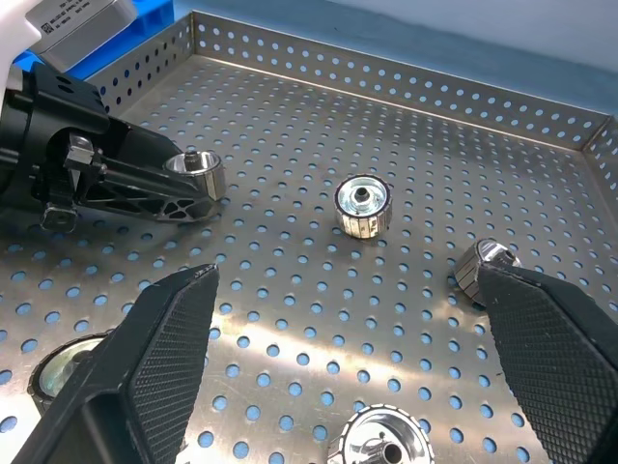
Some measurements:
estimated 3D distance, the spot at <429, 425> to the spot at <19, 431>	17.9 cm.
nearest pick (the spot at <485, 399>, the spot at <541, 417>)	The spot at <541, 417>.
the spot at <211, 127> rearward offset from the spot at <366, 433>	15.8 cm.
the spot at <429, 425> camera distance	18.1 cm.
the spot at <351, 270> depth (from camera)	23.8 cm.
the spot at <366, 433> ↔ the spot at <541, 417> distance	9.5 cm.
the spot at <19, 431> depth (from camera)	15.5 cm.
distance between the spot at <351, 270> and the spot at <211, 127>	16.9 cm.
